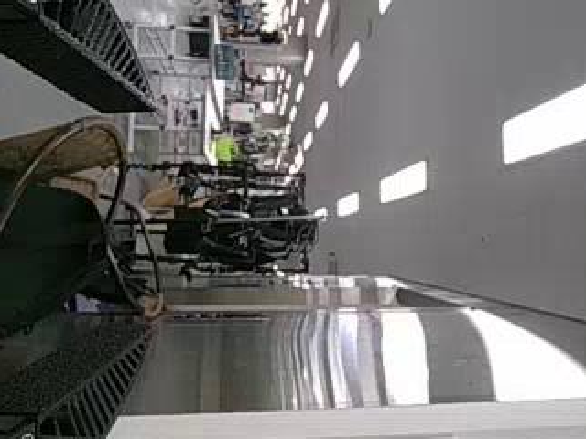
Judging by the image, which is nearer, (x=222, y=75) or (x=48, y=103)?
(x=48, y=103)

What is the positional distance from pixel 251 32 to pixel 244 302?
606.0 centimetres

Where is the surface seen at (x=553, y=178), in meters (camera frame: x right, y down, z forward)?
(1.416, -0.224, 2.119)

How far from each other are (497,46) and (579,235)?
57.90 inches

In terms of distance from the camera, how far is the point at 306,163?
7825 millimetres

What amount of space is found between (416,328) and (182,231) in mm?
1741

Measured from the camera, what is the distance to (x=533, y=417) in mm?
686

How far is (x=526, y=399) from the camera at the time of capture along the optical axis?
0.74m

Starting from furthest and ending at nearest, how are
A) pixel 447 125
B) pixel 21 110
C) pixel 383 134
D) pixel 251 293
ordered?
1. pixel 383 134
2. pixel 447 125
3. pixel 251 293
4. pixel 21 110

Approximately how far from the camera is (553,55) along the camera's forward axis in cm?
218.7

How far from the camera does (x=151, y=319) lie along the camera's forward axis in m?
1.51

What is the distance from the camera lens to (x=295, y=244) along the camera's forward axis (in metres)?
2.55

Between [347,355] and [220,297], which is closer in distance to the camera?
[347,355]

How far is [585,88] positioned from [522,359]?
63.90 inches

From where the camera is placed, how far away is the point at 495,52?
8.874 ft

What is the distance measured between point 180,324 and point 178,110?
3.62m

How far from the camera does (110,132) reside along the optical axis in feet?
3.41

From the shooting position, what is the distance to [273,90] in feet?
26.15

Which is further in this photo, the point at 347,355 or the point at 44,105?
the point at 44,105

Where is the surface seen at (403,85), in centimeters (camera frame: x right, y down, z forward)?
(116.2, -141.4, 413.4)

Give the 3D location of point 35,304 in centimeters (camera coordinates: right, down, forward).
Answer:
(-64.3, 21.4, 99.6)

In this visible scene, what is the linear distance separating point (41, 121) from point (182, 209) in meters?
1.01

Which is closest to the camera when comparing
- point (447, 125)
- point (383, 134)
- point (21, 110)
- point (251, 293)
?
point (21, 110)
